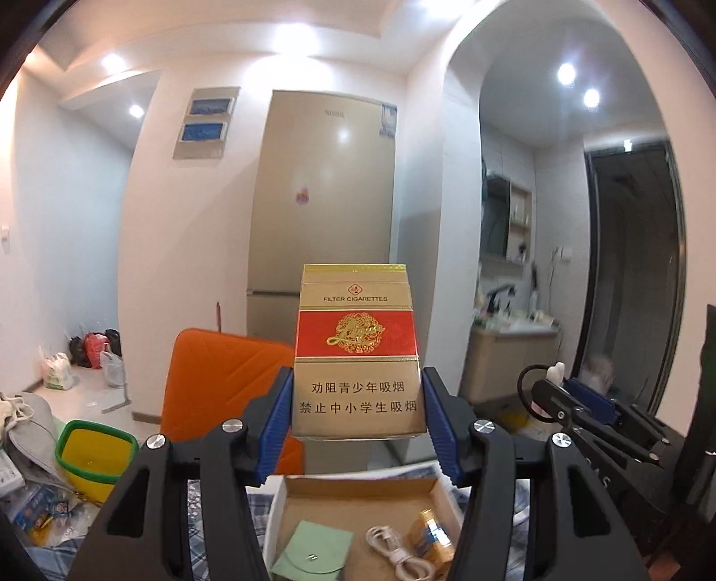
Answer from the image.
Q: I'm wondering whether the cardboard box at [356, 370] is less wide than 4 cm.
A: No.
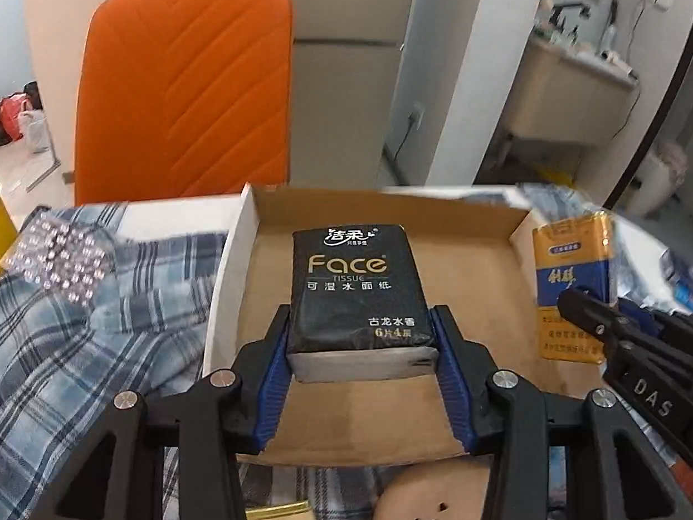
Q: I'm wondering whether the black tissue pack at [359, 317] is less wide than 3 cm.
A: No.
